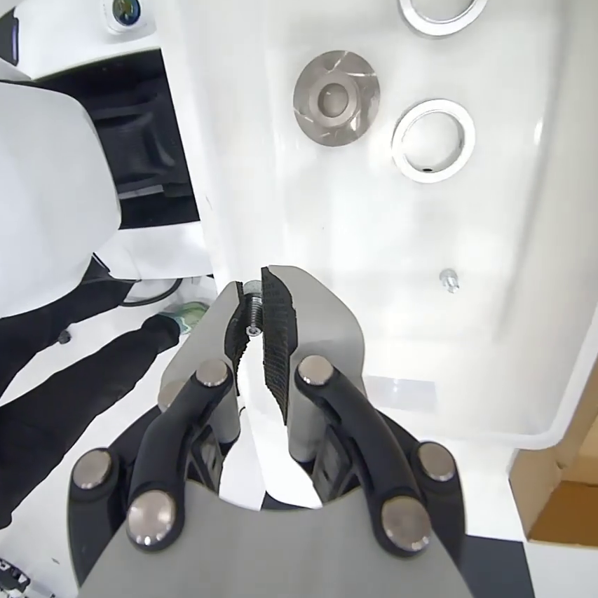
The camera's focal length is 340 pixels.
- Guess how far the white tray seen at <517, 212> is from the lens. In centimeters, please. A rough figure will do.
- 22cm
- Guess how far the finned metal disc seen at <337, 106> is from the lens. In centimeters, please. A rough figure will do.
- 21cm
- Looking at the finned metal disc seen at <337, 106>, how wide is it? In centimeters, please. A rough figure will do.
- 5cm
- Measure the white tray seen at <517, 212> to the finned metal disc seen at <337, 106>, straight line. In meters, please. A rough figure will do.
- 0.14m
